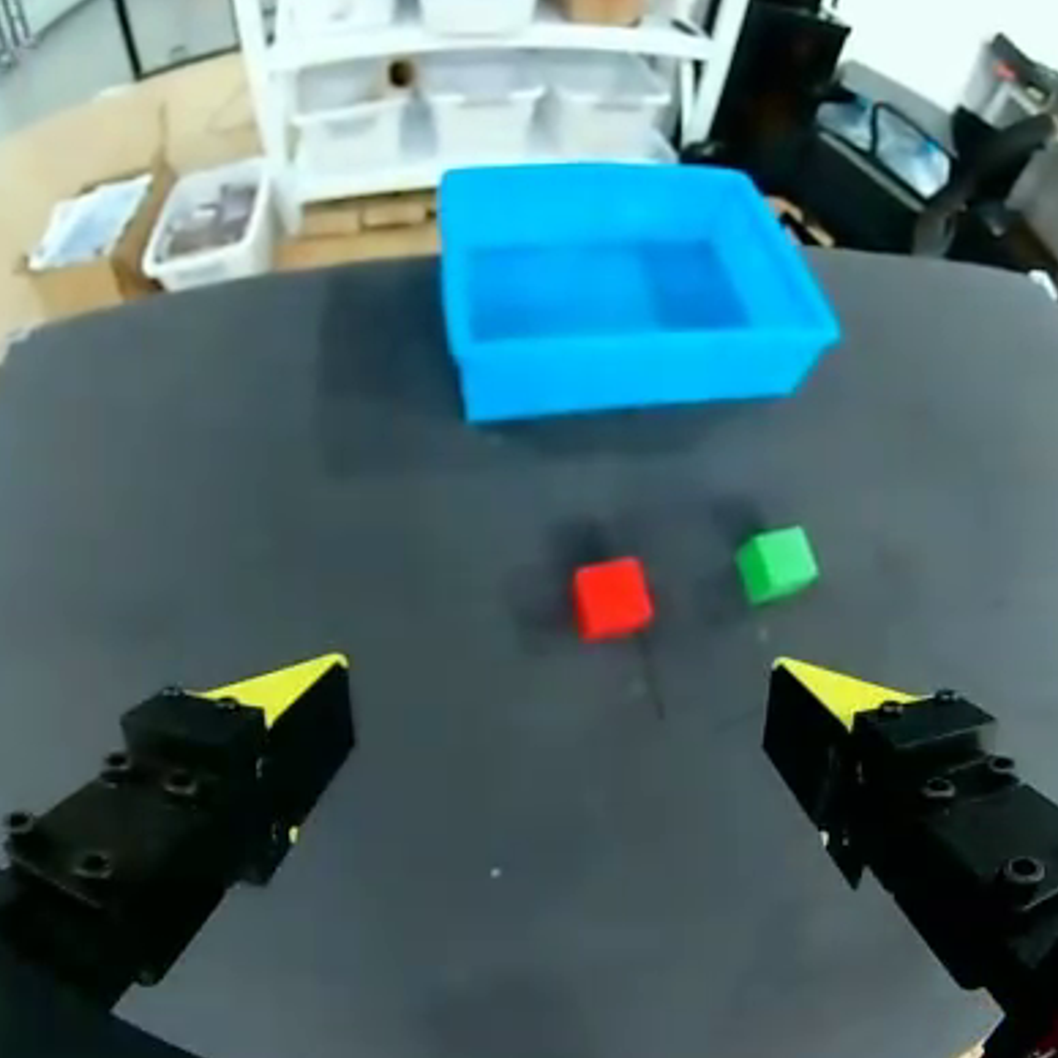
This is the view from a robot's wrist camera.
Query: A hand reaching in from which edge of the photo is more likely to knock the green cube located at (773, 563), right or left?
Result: Right
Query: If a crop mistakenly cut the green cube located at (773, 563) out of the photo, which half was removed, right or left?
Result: Right
